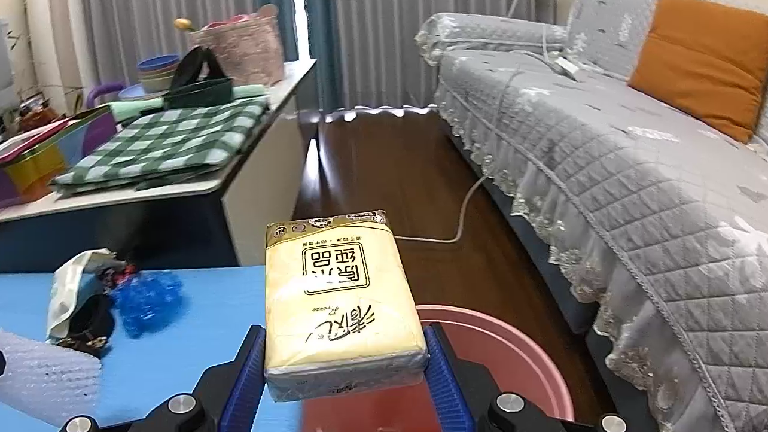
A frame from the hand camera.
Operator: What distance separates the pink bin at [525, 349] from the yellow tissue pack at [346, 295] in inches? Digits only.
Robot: 11.0
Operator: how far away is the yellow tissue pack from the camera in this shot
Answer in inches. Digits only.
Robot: 4.8
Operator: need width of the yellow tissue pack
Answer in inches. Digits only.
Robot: 2.0
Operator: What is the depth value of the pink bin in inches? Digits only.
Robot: 12.6
